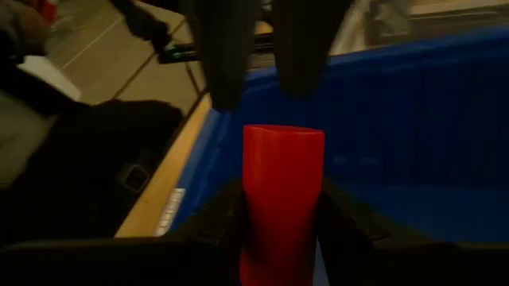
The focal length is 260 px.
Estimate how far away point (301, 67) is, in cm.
9.1
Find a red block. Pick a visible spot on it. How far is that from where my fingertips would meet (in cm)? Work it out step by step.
Where the fingertips would meet: at (282, 187), depth: about 10.9 cm
Red block: at (283, 148), depth: about 8.6 cm
Ahead = object depth - fingertip depth = 8.6 - 10.9 = -2.3 cm
Right of the fingertips: about -0.2 cm
Down from the fingertips: about -1.7 cm
Total distance = sqrt(ahead^2 + right^2 + down^2) = sqrt((-2.3)^2 + (-0.2)^2 + (-1.7)^2) = 2.9 cm
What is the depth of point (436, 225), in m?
0.29
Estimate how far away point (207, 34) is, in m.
0.12
